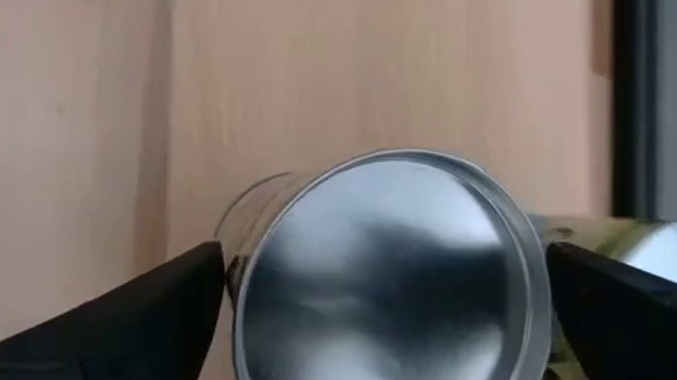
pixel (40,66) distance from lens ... 8 in
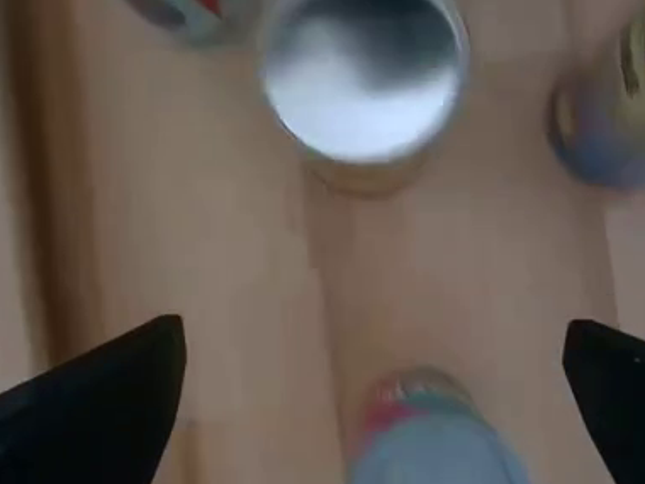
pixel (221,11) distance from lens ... 10 in
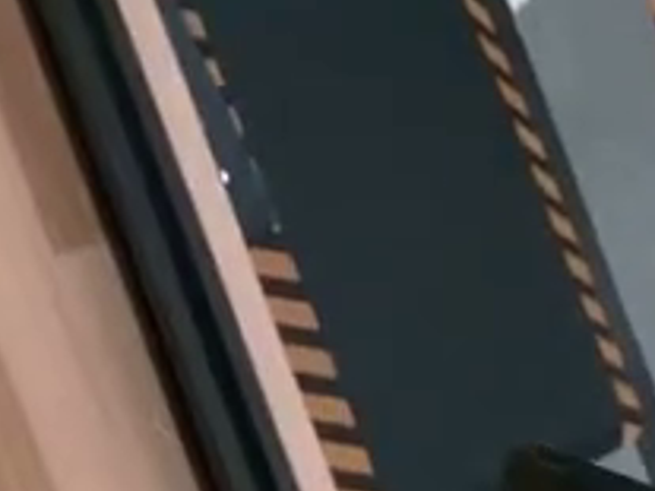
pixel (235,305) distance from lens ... 11 in
